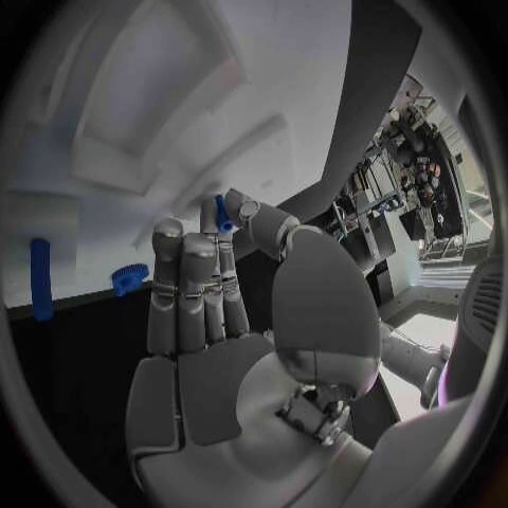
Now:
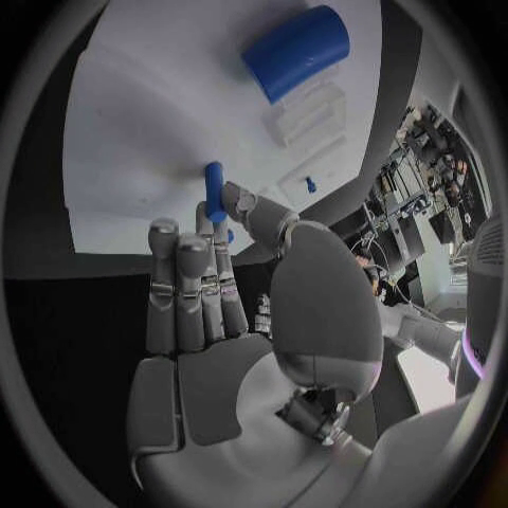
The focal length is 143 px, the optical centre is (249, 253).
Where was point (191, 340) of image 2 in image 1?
on the gripper
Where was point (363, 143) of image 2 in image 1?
[325, 132]
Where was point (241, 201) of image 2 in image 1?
moved
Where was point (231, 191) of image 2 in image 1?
moved
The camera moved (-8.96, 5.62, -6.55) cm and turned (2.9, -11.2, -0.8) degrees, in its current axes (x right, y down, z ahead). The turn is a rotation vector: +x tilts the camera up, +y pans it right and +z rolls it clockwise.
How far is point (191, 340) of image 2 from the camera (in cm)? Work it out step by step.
Match in image 1: it moves with the camera, so can't triangulate
Depth by eye: about 7.5 cm
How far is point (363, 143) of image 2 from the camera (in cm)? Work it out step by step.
Match in image 1: (325, 132)
Lens distortion: too large to triangulate
Depth by eye: about 15.8 cm
